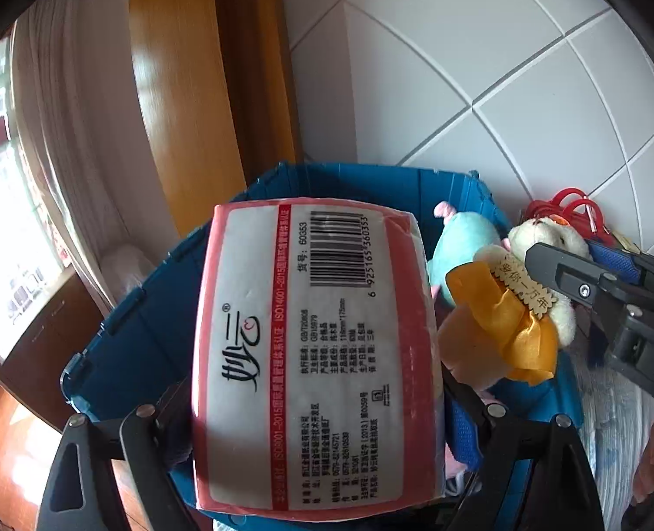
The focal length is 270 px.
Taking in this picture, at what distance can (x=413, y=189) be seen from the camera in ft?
1.665

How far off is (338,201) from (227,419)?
0.290 ft

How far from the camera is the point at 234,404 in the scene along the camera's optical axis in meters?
0.069

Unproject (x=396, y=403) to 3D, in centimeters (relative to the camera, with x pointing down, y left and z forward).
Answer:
(4.2, -2.2, 7.3)

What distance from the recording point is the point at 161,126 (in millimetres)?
547

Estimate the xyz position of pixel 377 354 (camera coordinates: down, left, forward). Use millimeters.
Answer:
(28, -16, 80)

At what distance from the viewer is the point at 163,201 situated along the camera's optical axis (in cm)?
90.5

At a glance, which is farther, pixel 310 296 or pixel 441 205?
pixel 441 205

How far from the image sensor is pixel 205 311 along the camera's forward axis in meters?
0.081

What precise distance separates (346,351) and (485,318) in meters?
0.081

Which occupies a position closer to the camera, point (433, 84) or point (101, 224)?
point (433, 84)

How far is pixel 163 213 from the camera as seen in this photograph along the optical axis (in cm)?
94.3

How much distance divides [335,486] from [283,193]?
50.4cm

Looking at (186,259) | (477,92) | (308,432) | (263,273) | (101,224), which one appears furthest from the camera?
(101,224)

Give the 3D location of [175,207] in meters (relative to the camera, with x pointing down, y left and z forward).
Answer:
(-0.182, 0.454, 0.704)

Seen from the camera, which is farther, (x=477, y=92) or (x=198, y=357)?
(x=477, y=92)

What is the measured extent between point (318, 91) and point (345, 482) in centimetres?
71.8

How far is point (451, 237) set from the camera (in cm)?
26.9

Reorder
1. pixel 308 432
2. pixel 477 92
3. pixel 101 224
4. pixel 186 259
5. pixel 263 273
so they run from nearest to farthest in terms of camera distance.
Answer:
pixel 308 432 < pixel 263 273 < pixel 186 259 < pixel 477 92 < pixel 101 224

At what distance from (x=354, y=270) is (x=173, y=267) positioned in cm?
25.6

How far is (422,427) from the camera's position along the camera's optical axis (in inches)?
2.76

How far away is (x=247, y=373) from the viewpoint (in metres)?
0.073
